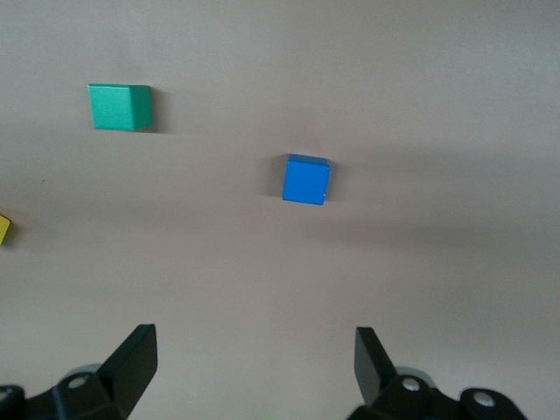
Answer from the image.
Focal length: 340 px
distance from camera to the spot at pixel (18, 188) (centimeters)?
The camera is 46.9 centimeters from the spot at pixel (18, 188).

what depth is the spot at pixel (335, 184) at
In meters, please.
The camera is 0.443 meters from the spot at pixel (335, 184).

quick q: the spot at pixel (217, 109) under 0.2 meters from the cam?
no

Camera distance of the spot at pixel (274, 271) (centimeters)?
49.3 centimeters from the camera.

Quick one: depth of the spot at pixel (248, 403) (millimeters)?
587 millimeters.

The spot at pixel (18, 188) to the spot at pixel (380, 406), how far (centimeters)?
It's about 55.2 centimeters.

